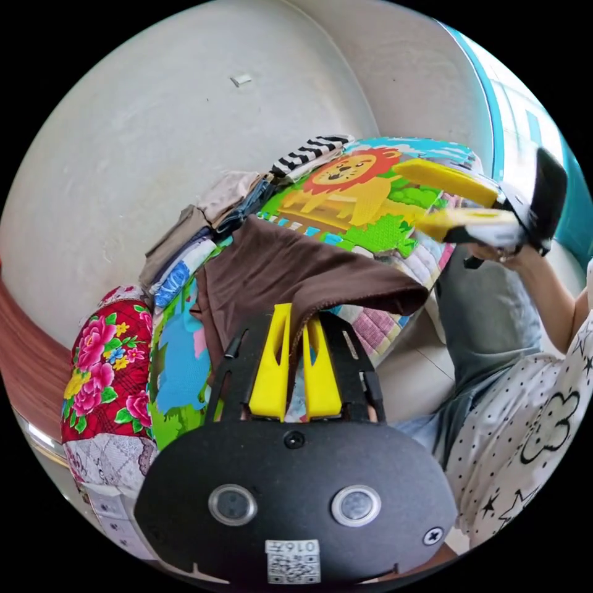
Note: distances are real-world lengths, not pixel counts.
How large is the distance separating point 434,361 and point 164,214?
1.893 metres

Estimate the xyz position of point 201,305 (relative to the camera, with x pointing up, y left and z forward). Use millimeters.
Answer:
(-12, 343, 560)

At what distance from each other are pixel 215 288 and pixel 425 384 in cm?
108.3

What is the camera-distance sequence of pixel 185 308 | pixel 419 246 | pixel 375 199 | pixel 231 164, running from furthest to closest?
pixel 231 164 > pixel 185 308 > pixel 375 199 > pixel 419 246

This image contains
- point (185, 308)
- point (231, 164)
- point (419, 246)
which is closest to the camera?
point (419, 246)

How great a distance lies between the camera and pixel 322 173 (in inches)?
28.90

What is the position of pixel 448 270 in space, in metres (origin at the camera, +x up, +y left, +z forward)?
(0.093, -0.450, 0.400)

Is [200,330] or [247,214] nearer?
[200,330]

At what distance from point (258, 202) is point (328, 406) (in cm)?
98.0

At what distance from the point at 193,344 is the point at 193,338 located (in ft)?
0.081

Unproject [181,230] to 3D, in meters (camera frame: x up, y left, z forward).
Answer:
(0.422, 0.686, 0.837)

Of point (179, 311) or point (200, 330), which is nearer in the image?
point (200, 330)

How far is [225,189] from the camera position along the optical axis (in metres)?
0.849

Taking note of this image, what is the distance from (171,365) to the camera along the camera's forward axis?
0.508 m

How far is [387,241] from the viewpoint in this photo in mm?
342

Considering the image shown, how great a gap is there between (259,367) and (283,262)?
0.394 meters

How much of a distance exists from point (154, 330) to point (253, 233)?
78.0 centimetres

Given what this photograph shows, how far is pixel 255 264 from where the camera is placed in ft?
1.691

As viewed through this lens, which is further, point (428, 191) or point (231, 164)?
point (231, 164)

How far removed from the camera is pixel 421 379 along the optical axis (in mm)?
734

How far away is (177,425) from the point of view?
1.164 ft

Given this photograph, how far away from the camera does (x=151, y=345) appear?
0.683 meters

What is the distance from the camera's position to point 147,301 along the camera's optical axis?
0.938 meters
